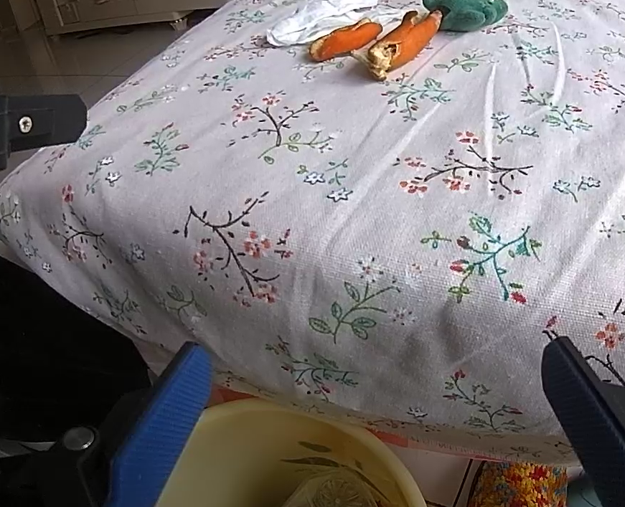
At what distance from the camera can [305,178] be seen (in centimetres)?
19.3

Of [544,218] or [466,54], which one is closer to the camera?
[544,218]

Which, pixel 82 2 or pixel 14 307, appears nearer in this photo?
pixel 14 307

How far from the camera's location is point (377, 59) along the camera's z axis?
0.232m

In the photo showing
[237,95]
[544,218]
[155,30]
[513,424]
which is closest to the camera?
[544,218]

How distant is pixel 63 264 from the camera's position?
0.251 meters

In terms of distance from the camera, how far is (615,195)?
6.04 inches

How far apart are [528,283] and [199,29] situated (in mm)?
360

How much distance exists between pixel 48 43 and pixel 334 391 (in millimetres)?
2974

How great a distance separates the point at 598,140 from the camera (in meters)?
0.181

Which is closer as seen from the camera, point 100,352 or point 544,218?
point 544,218

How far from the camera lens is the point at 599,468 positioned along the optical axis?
6.7 centimetres

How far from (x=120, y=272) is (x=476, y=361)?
7.28 inches

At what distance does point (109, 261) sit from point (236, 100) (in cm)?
12.0

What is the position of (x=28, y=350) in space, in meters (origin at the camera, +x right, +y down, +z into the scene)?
(-0.212, 0.073, 0.271)

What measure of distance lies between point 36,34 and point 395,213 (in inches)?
139.40

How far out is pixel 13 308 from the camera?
0.267m

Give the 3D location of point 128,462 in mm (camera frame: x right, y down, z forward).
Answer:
(-36, 39, 72)

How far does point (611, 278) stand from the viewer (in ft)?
0.420

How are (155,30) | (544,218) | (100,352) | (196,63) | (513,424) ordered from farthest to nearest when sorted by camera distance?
(155,30)
(100,352)
(196,63)
(513,424)
(544,218)

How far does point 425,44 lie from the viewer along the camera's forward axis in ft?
0.846

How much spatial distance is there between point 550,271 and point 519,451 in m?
0.140

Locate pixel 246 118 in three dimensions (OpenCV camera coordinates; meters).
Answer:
(-0.038, -0.074, 0.236)
